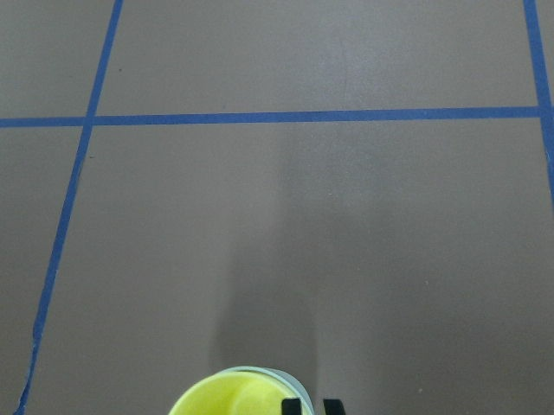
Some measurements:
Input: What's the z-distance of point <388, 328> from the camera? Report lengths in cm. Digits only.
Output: 28.8
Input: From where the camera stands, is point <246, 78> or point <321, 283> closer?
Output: point <321, 283>
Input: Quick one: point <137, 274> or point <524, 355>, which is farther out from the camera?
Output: point <137, 274>
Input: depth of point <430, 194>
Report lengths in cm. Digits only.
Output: 31.3
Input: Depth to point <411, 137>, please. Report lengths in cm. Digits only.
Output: 33.0
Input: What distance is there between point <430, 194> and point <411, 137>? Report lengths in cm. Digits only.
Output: 5.1
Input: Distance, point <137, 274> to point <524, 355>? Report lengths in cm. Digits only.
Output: 29.3
